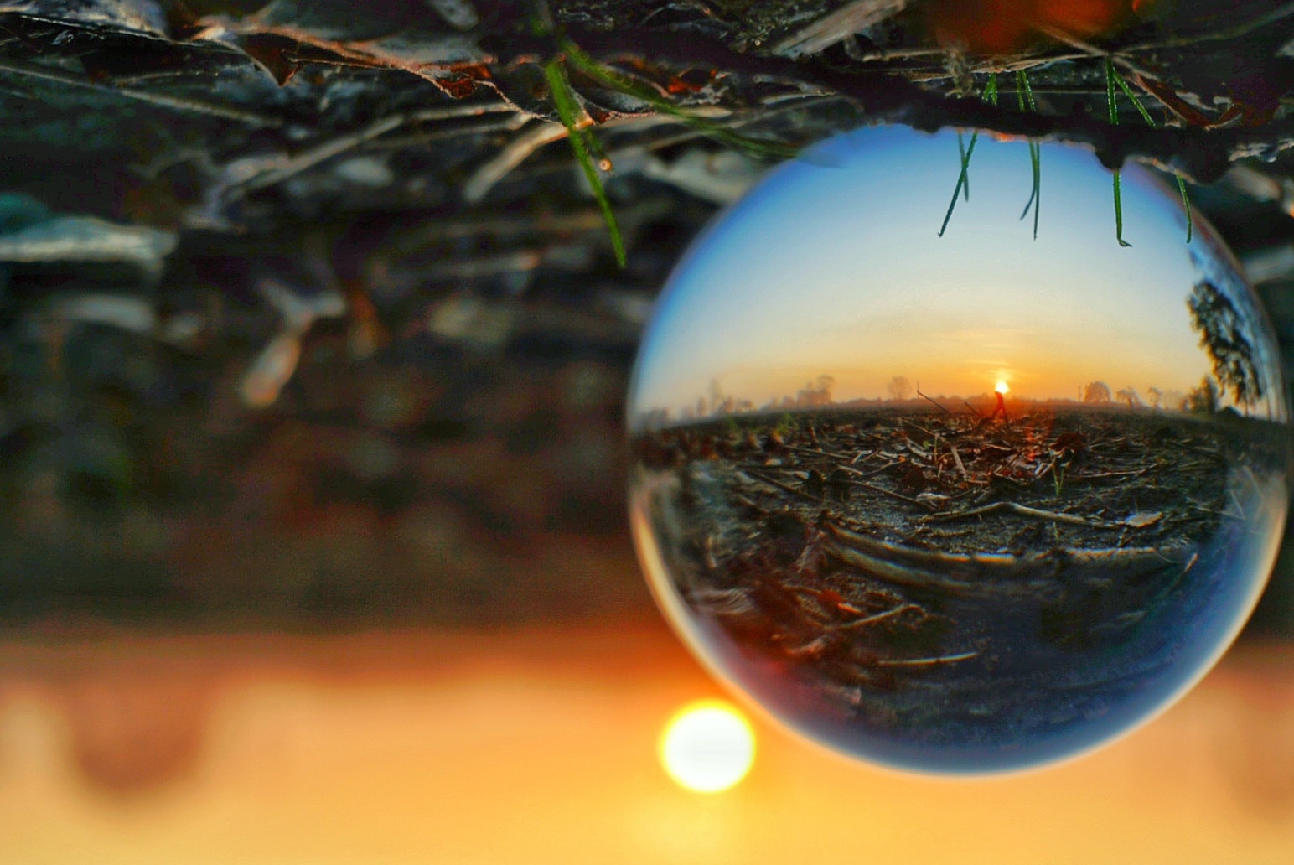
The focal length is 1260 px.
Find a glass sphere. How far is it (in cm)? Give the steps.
Position in the image: (955, 449)
Edge pixels: (634, 392), (1281, 512)
Size in the image = sqrt((1281 - 634)^2 + (512 - 392)^2) = 658 px
Actual size ≈ 8.0 cm
Distance from the camera = focal length * actual size / size in the image = 1260 * 8.0 / 658 = 15.3 cm
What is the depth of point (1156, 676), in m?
0.162
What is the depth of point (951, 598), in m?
0.152
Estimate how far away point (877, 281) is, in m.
0.148
